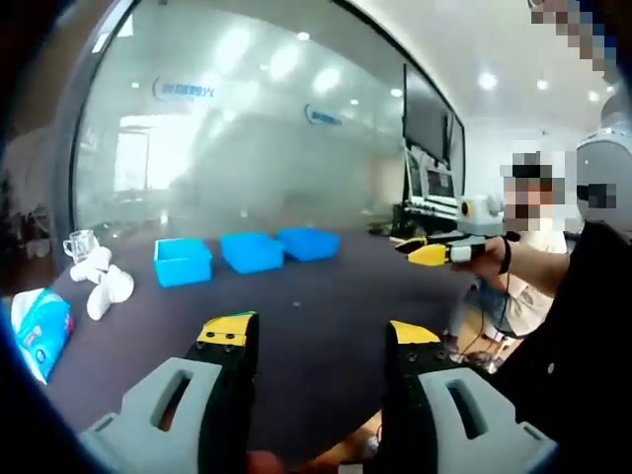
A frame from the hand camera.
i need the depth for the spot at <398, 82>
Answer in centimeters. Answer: ~127.4 cm
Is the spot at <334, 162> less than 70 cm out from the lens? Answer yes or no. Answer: No
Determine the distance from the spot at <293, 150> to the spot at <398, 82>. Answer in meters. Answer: ~1.170 m
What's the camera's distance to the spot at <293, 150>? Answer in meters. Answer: ~0.831 m
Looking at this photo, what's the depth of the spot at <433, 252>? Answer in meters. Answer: ~0.265 m
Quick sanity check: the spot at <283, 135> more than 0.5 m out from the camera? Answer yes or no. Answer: Yes
